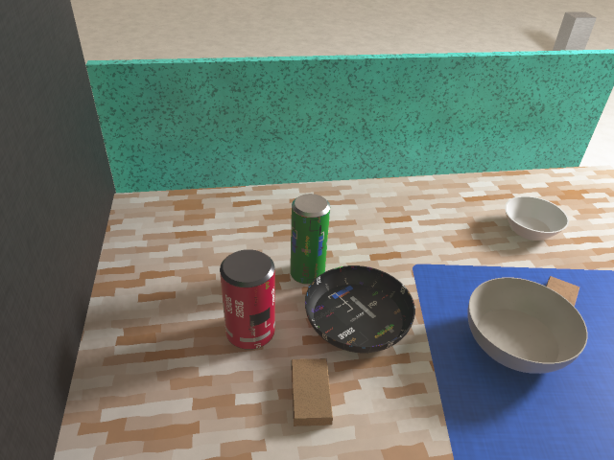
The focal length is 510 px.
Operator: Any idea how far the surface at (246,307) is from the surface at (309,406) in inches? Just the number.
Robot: 5.4
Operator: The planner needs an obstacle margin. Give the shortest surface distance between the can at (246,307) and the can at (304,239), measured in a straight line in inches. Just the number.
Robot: 3.1
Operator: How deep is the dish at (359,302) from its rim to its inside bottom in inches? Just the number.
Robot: 1.0
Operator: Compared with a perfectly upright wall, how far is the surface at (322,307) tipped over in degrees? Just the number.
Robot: 90
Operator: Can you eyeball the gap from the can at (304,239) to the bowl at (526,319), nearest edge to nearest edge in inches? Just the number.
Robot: 8.2
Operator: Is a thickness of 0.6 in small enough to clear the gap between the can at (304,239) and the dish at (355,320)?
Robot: no
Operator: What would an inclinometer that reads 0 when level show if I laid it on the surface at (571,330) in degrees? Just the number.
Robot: 66
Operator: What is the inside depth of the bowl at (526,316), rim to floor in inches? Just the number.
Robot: 1.7
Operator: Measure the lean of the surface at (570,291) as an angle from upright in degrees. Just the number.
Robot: 90
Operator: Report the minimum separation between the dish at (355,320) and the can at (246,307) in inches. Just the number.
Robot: 1.6
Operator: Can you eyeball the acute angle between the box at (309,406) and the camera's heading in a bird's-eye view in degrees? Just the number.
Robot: 5
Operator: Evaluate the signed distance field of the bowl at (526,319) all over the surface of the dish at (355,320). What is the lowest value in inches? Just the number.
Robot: 2.7
